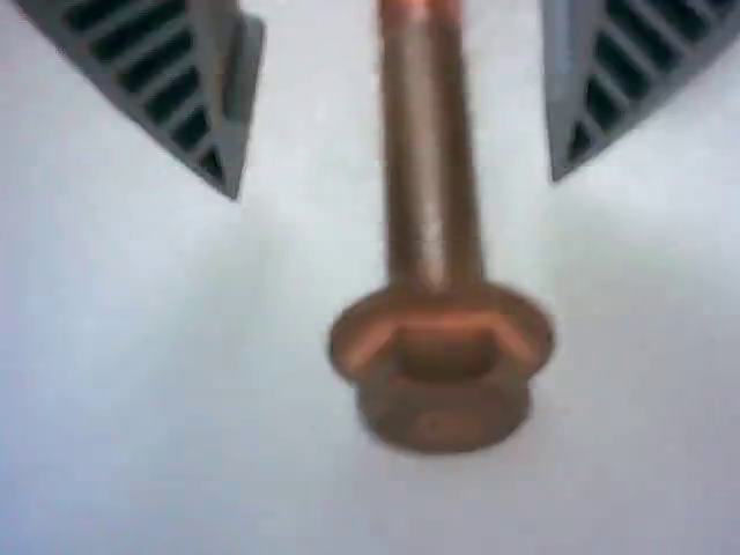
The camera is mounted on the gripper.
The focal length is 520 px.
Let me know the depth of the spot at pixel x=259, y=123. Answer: 112 millimeters or so.
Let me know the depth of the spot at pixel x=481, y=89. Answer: 106 millimeters or so.
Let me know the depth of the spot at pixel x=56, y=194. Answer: 120 millimeters or so.
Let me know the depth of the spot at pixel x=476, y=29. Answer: 100 millimeters or so.
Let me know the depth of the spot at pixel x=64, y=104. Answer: 111 millimeters or so.
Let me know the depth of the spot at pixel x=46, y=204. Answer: 121 millimeters or so.
